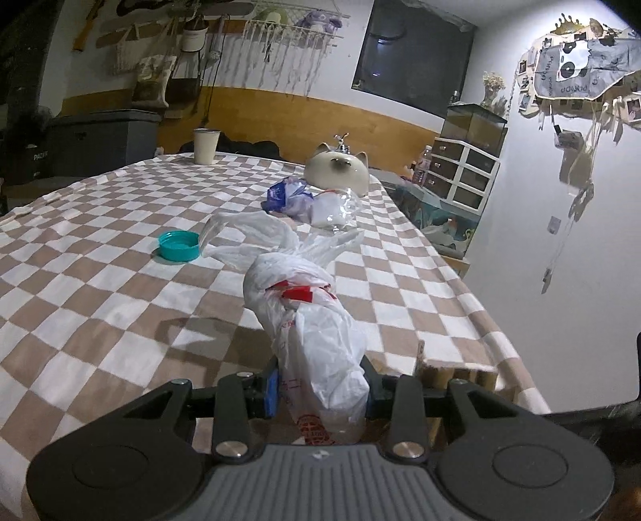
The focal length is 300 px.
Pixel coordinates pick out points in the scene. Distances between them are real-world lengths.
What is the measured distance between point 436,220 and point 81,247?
1302mm

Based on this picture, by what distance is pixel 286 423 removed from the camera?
0.509 ft

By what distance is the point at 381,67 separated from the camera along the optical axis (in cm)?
136.9

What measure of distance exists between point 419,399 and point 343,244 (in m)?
0.135

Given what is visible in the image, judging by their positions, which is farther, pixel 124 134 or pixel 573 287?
pixel 124 134

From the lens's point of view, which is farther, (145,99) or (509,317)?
(145,99)

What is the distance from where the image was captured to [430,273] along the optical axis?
39.9 cm

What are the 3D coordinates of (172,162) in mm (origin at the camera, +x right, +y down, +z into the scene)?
(-426, -374, 728)

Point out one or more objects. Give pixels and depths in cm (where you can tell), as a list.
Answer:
- blue-and-white crumpled wrapper [287, 194]: 43.0 cm
- clear plastic bag [335, 209]

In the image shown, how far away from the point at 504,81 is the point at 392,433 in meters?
1.562

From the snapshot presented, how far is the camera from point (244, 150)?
1375mm

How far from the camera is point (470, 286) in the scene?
126.6 centimetres

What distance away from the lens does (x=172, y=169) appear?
65.6 cm

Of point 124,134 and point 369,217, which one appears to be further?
point 124,134

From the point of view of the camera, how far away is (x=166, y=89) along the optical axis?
4.244 feet

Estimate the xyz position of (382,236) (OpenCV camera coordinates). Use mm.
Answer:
(106, -96, 497)

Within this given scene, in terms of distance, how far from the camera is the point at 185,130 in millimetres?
1480

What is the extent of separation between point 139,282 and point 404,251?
37.3cm
